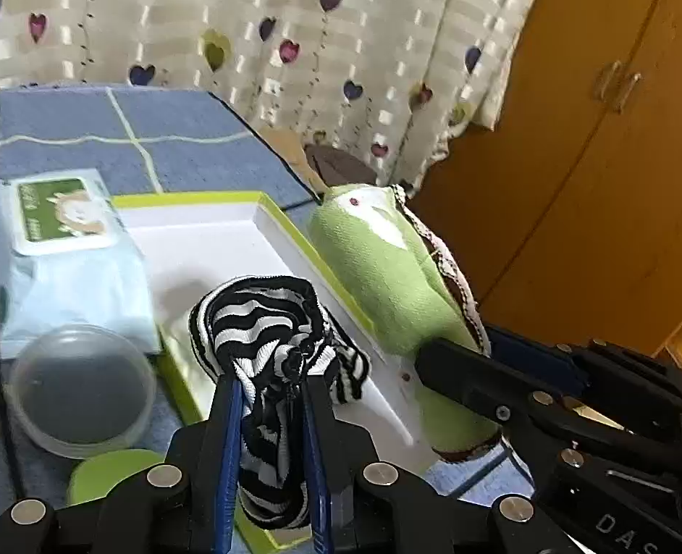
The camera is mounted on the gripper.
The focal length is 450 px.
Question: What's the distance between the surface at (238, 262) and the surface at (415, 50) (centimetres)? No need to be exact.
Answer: 73 cm.

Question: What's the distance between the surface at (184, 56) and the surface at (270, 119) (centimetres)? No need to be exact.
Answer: 25 cm.

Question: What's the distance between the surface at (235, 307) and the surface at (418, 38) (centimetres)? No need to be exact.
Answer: 90 cm.

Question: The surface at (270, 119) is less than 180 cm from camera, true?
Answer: Yes.

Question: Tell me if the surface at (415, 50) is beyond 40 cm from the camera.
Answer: Yes.

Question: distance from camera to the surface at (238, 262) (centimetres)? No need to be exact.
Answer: 38 cm.

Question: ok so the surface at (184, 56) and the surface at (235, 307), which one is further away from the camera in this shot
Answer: The surface at (184, 56).

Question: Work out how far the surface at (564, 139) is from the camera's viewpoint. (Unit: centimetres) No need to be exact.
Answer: 87 cm.

